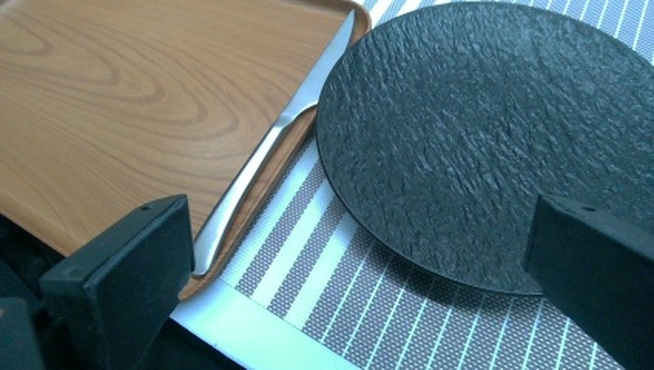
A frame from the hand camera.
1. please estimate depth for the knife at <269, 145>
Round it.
0.22 meters.
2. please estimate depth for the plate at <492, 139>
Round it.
0.20 meters.
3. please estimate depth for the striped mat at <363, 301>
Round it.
0.18 meters.
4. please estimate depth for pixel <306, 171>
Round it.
0.22 meters.
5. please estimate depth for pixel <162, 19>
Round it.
0.31 meters.
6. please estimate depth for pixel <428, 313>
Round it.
0.17 meters.
